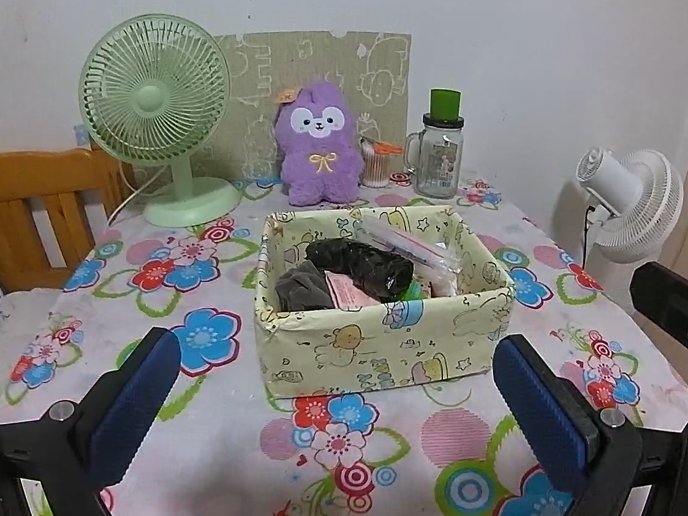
Width of the purple plush toy at (315, 128) please. (in cm)

12.4

What's the distance from my viewpoint to the green cap at (445, 100)? (in cm)

58.0

Next: the purple plush toy at (315, 128) or the pale yellow fabric box at (380, 347), which is closer to the camera?

pale yellow fabric box

